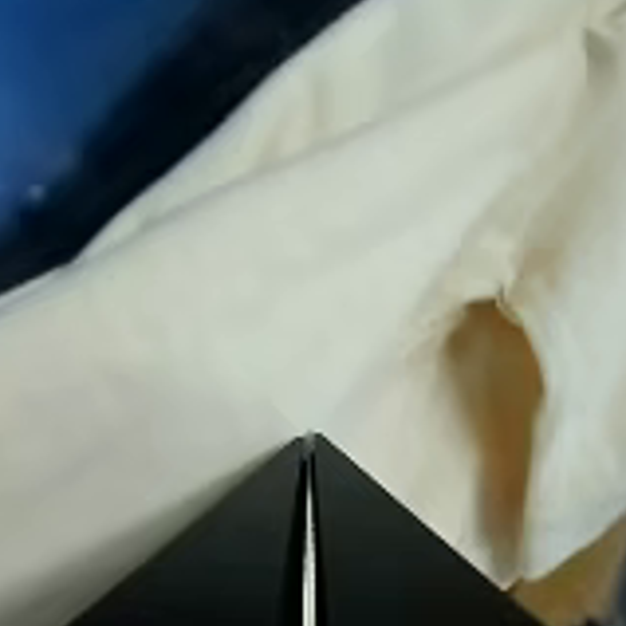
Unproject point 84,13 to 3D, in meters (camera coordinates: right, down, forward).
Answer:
(-0.042, -0.055, 0.173)

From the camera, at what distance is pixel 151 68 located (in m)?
0.182

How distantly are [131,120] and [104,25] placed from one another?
0.018 m

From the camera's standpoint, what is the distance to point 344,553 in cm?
12.7

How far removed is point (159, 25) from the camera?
0.183 m

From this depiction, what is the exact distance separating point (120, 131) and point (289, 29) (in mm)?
48

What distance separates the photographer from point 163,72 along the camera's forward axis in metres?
0.184

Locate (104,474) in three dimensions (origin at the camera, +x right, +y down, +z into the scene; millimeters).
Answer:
(-37, 29, 168)

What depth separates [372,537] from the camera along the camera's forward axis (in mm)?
131

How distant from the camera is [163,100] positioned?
18.4 centimetres

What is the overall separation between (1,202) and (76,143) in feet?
0.060

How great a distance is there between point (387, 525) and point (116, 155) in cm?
8.8

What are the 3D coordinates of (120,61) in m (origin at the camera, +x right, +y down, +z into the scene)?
(-0.036, -0.047, 0.178)

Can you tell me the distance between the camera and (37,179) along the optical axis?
167mm

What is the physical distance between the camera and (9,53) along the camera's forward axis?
0.164 meters

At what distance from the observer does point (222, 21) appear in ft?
0.632
